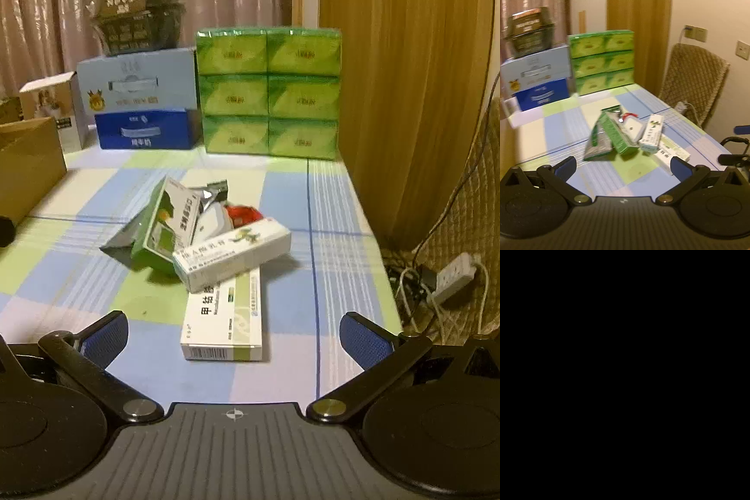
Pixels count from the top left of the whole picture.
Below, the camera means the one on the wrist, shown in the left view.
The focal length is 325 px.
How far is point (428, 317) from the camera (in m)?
0.675
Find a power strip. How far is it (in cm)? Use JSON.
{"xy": [452, 280], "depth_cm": 63.6}
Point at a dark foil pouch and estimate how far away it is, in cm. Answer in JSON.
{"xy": [121, 245], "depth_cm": 38.2}
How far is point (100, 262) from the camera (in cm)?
40.1
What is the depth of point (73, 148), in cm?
70.6
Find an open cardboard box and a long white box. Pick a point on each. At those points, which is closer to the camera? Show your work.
Open cardboard box: pixel (2, 180), depth ≈ 41.8 cm
Long white box: pixel (224, 318), depth ≈ 29.4 cm
Depths: 29.4 < 41.8
Answer: long white box
